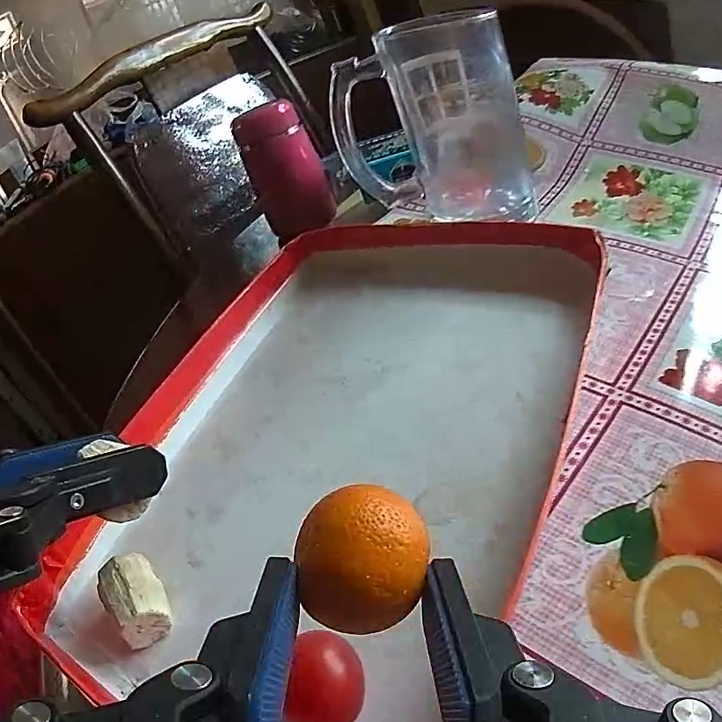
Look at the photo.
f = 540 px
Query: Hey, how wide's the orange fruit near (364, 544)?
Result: ~1.1 in
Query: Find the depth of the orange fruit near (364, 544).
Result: ~4.3 in
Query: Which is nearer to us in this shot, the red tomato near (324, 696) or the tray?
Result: the red tomato
